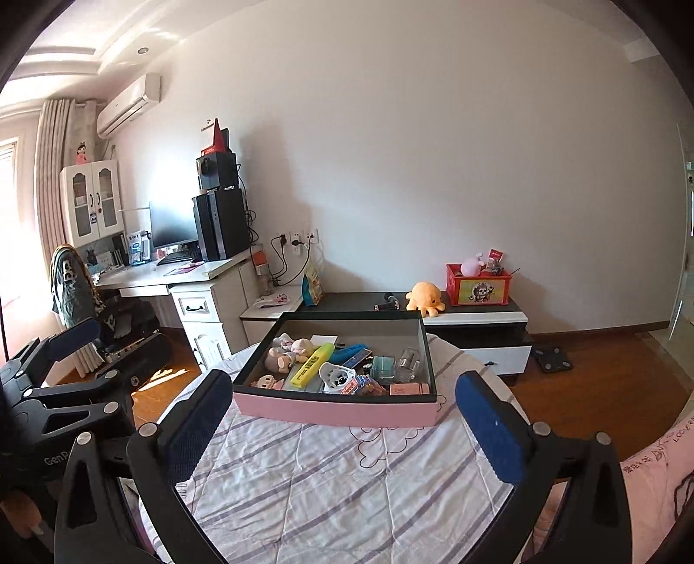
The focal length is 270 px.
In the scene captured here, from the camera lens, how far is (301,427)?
0.337 meters

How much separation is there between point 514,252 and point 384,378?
4.625 ft

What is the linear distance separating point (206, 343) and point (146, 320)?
0.696 m

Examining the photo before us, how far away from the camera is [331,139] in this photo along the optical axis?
4.246ft

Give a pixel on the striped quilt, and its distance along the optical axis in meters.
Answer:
[330, 490], 0.241 meters

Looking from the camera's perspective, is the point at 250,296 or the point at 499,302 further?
the point at 250,296

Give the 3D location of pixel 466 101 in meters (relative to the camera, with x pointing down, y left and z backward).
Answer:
(-1.079, -0.686, -1.062)

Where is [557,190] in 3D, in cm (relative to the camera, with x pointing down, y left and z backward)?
(-64.1, -128.9, -111.7)

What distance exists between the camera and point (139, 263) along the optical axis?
174.3cm

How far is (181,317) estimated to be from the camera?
1.241 metres

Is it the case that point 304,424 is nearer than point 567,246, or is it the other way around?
point 304,424

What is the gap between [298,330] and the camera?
55.5cm

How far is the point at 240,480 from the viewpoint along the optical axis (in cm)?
25.0

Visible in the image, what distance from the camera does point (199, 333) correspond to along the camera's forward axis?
126.4 centimetres

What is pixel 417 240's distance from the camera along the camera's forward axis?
1420 millimetres

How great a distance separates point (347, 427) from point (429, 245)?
1.276 m

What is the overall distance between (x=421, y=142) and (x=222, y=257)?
4.030 ft
